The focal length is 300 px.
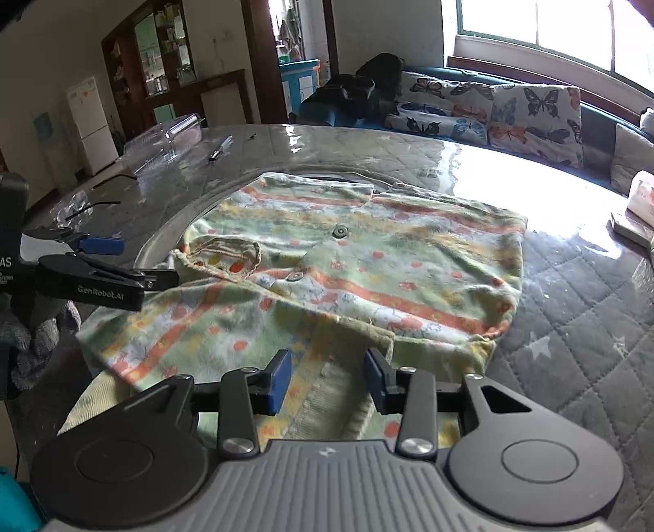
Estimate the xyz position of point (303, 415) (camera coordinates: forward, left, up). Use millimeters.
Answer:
(155, 13, -73)

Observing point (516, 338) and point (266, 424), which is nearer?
point (266, 424)

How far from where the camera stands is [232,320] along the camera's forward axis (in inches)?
7.75

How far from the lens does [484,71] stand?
1506 millimetres

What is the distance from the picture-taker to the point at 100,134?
295.6 cm

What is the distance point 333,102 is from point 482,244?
1412 millimetres

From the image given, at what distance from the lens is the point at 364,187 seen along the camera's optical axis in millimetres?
345

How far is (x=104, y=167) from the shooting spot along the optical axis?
3250 millimetres

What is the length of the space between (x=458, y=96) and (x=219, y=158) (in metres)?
1.560

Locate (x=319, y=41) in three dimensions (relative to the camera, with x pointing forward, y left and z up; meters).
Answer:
(3.216, 0.101, 3.351)

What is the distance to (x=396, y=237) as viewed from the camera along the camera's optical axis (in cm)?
27.2

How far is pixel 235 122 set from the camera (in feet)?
8.603

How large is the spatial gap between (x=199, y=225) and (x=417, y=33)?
6.697ft

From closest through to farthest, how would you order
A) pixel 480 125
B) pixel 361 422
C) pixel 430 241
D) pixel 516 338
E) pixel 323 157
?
pixel 361 422
pixel 516 338
pixel 430 241
pixel 323 157
pixel 480 125

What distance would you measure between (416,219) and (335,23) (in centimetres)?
223.3

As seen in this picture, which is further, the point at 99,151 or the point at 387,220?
the point at 99,151

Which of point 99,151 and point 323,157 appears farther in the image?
point 99,151

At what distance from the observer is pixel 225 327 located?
193 mm

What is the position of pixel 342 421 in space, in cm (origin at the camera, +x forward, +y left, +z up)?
(15.0, -0.8, -7.4)

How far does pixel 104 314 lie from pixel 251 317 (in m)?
0.145

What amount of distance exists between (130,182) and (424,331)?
605mm

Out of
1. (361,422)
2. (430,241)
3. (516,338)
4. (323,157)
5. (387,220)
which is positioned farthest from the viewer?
(323,157)

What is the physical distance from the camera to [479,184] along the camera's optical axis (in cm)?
34.0
